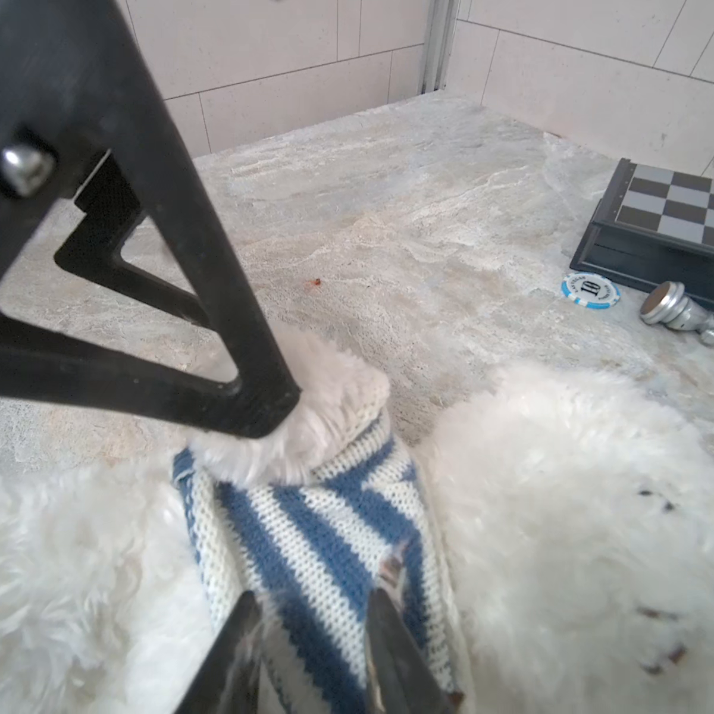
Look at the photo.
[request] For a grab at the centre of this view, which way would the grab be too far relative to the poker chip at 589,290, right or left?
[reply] Left
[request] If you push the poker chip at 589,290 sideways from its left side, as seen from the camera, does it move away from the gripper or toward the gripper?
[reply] Away from the gripper
